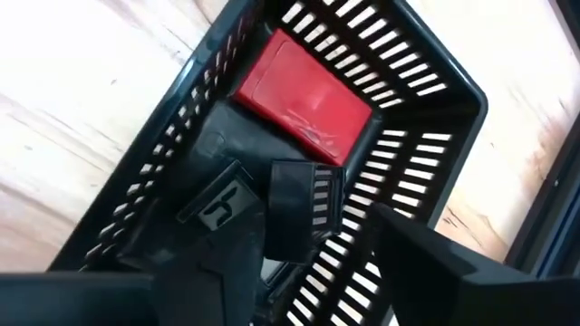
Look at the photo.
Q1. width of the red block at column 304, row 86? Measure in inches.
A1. Around 1.4 in, I'd say.

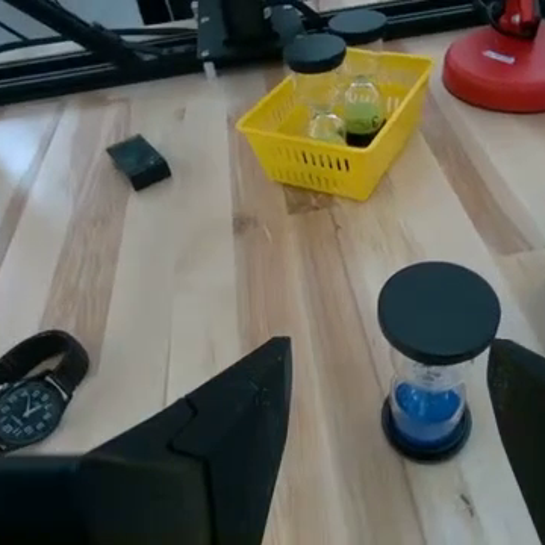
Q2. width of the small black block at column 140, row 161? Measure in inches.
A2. Around 1.4 in, I'd say.

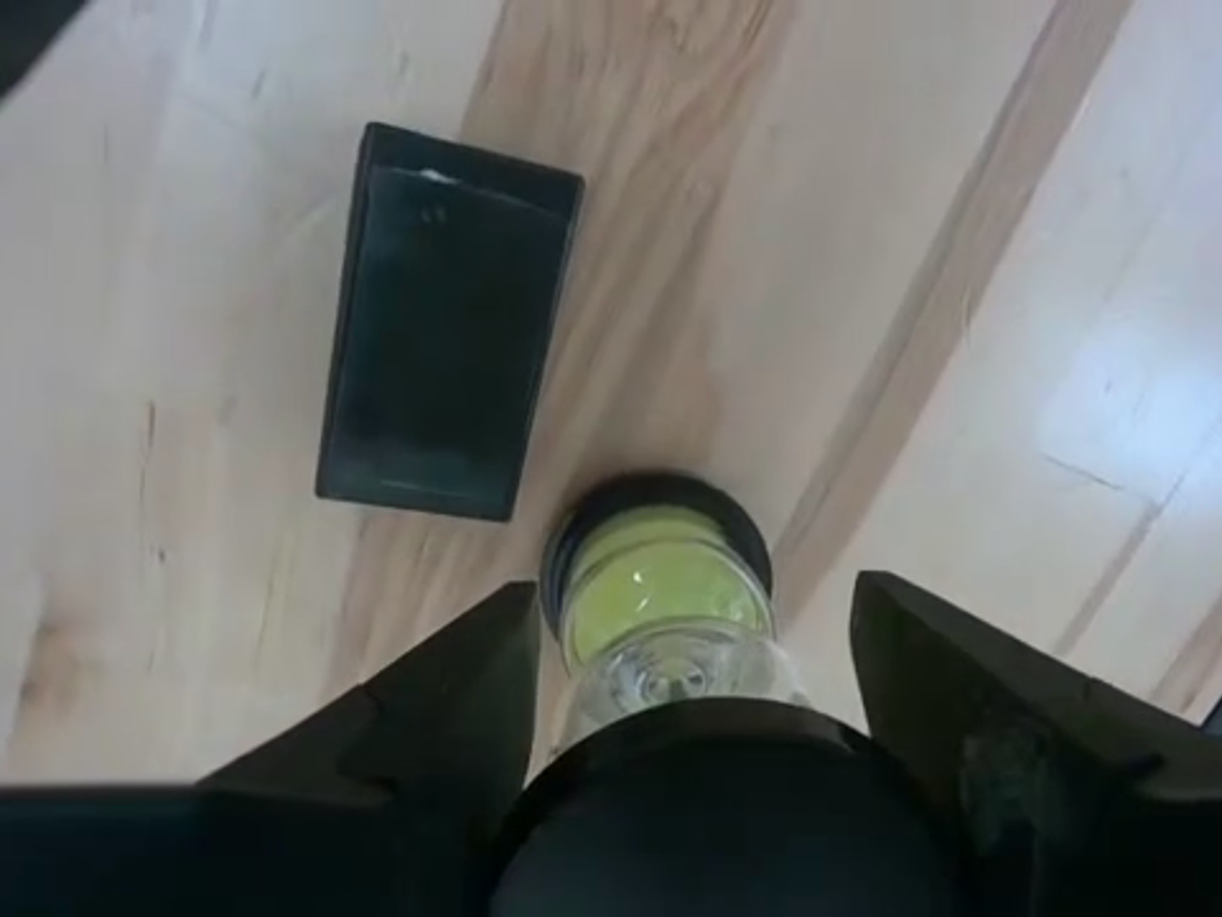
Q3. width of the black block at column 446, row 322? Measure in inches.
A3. Around 1.3 in, I'd say.

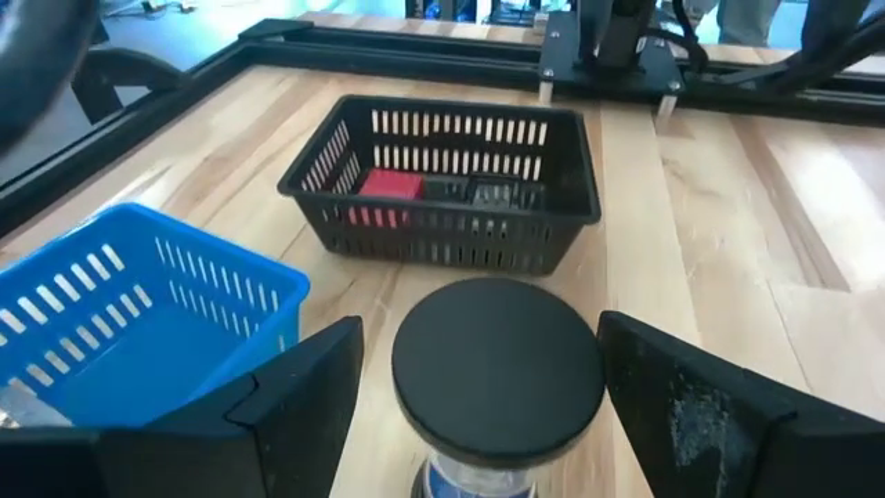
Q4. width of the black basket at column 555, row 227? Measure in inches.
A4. Around 6.1 in, I'd say.

